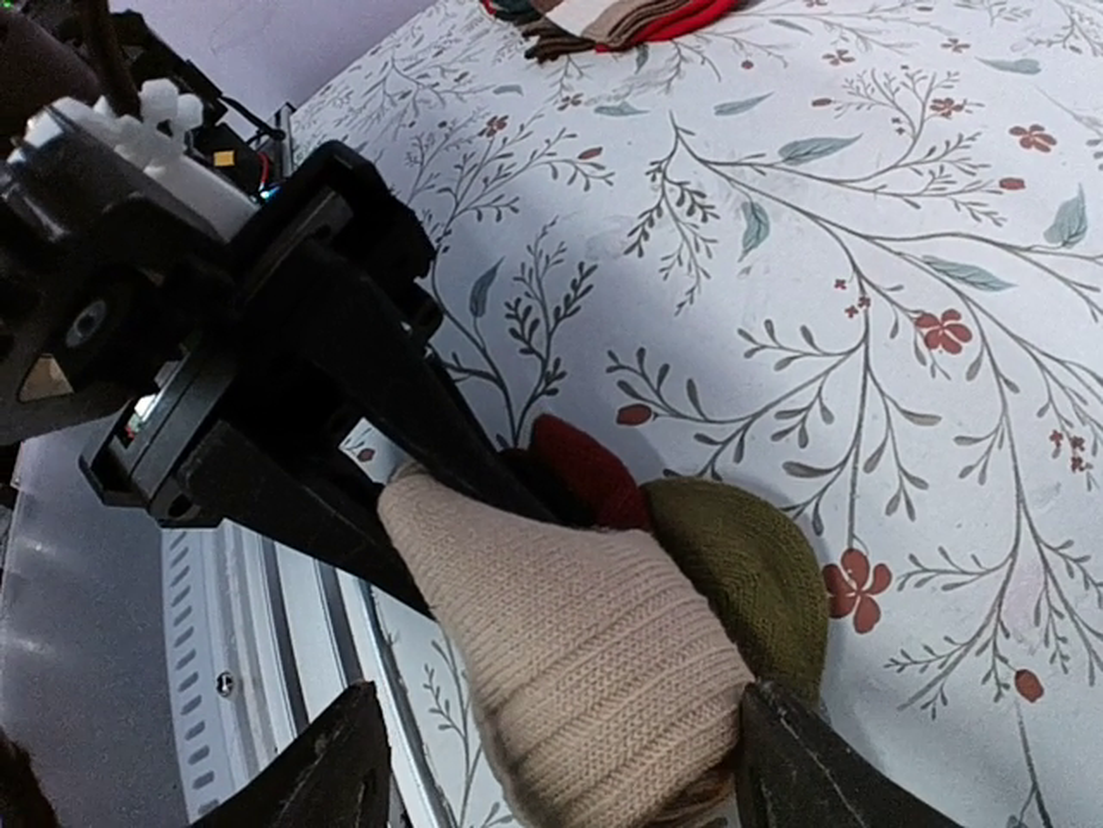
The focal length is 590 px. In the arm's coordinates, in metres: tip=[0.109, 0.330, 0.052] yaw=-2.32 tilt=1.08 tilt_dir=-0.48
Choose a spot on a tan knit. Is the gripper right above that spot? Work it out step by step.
Tan knit: pixel (607, 677)
Where the gripper would land: (561, 710)
Gap right in the picture: about 0.012 m
Gap up in the picture: about 0.005 m
Picture right, in the arm's axes = (cos(yaw), sin(yaw)) = (cos(-2.32), sin(-2.32)) = (-0.681, -0.732)
Picture up, in the arm's axes = (-sin(yaw), cos(yaw)) = (0.732, -0.681)
Move = gap right * picture right + gap up * picture up = 0.012 * (-0.681, -0.732) + 0.005 * (0.732, -0.681) = (-0.005, -0.012) m
New position = tip + move = (0.109, 0.330) + (-0.005, -0.012) = (0.104, 0.318) m
Distance to move = sqrt((-0.005)^2 + (-0.012)^2) = 0.013 m
Lined up (within 0.02 m)? 0.013 < 0.02, so yes
